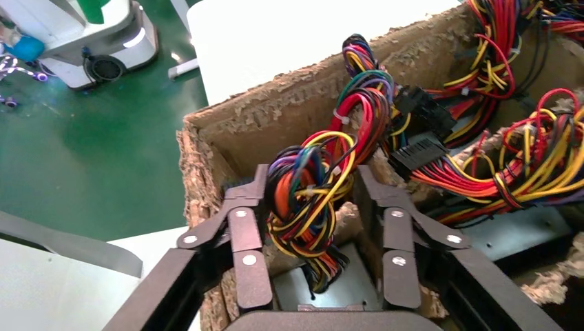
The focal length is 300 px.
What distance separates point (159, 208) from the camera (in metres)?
1.207

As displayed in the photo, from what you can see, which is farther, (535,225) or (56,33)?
(56,33)

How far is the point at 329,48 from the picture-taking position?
61.1 cm

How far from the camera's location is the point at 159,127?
1424mm

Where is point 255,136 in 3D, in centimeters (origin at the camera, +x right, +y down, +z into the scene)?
(-3.3, -2.7, 25.7)

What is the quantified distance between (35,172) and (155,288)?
190.1 centimetres

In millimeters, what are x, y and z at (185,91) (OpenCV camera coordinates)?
(-543, -389, 1501)

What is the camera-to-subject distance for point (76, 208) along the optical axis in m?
1.322

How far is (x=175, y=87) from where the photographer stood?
1532mm

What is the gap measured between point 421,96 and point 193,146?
18.2cm

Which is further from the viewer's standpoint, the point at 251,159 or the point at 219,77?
the point at 219,77

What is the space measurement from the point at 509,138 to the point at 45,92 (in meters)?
2.354

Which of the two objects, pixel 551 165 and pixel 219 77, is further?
pixel 219 77

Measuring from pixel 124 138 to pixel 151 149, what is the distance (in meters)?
0.201

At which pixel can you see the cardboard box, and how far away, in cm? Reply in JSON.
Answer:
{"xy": [276, 114], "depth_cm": 24.8}

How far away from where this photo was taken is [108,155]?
1420mm

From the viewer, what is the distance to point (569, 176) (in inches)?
6.73

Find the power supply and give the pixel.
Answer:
(337, 286)

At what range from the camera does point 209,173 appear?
8.63 inches
